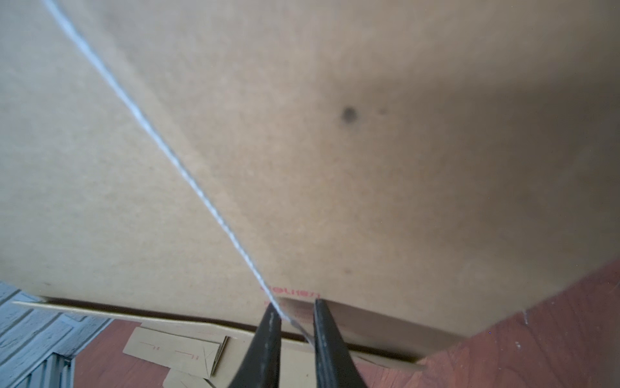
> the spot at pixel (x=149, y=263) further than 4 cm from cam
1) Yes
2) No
1
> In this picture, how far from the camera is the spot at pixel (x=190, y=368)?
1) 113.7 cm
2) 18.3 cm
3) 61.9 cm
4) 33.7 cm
4
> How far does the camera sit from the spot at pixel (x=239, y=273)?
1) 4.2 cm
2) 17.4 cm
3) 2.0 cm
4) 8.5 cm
4
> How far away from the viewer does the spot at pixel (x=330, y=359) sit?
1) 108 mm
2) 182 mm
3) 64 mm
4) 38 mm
3
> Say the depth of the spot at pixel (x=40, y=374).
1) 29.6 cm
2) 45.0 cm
2
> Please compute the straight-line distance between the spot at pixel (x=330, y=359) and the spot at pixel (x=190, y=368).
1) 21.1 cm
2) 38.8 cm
2
